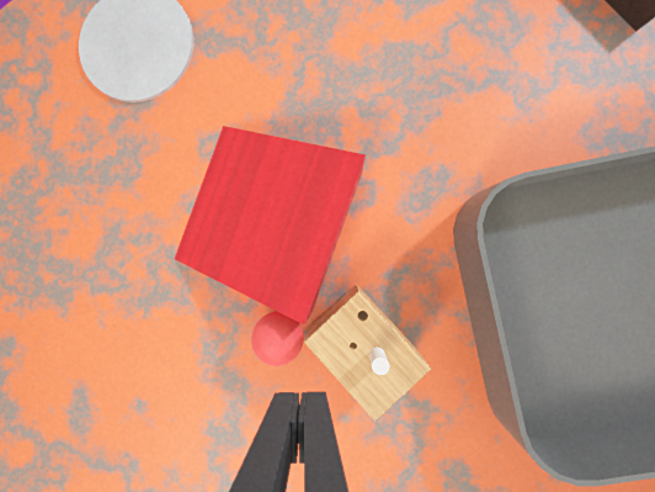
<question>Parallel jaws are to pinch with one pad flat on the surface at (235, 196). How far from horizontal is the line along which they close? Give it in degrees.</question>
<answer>67</answer>
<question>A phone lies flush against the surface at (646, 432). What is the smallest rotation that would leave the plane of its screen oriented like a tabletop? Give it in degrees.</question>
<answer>90</answer>
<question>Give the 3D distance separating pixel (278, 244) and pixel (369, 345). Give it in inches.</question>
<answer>3.7</answer>
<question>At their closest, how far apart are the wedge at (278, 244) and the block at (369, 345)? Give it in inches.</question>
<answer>0.3</answer>
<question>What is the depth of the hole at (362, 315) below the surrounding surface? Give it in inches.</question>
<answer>0.4</answer>
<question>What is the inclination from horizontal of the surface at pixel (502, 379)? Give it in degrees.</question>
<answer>89</answer>
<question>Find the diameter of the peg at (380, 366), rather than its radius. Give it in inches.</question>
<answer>0.4</answer>
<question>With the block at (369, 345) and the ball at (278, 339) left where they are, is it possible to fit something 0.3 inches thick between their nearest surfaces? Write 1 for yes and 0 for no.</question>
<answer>0</answer>
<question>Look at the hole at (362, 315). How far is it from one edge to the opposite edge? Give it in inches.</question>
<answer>0.3</answer>
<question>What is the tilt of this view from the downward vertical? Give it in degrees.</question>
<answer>3</answer>
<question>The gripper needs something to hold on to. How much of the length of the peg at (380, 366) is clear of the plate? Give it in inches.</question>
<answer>0.9</answer>
